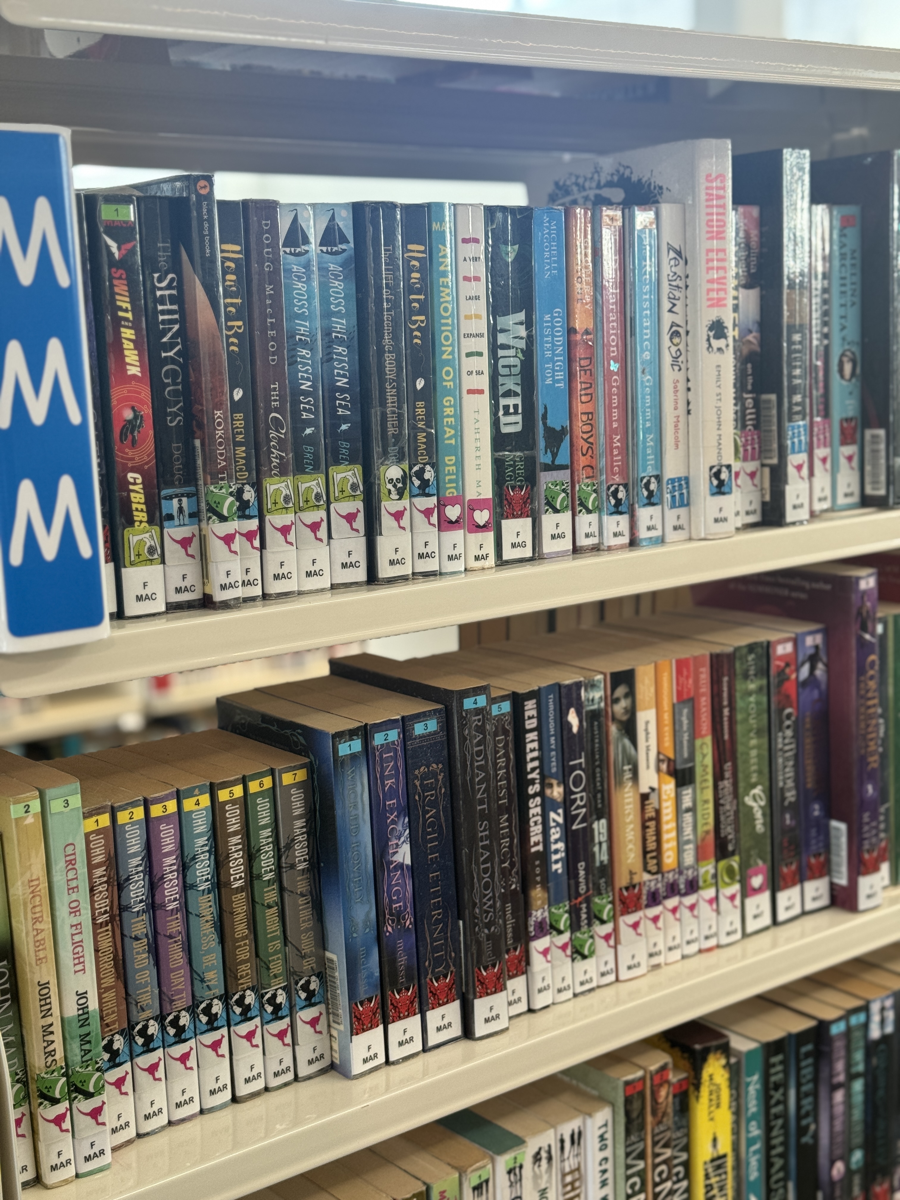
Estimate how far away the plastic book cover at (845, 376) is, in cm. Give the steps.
Edges: (845, 205), (845, 508)
Physical span ≈ 29.9 cm
Span in the image = 508 − 205 = 303 px
Focal length ≈ 1180 px
Distance = focal length × physical span ÷ span in the image = 1180 × 29.9 ÷ 303 = 116.4 cm
